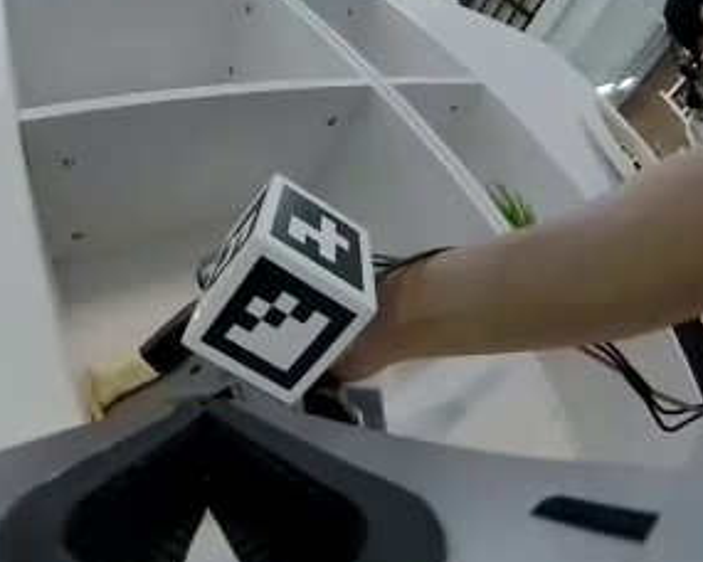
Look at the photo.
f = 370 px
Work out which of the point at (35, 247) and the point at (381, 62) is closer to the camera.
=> point at (35, 247)
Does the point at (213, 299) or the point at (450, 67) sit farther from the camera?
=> point at (450, 67)
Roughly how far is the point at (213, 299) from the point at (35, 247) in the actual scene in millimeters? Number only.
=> 108
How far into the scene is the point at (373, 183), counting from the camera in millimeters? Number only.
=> 481
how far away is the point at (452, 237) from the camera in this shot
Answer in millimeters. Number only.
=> 434
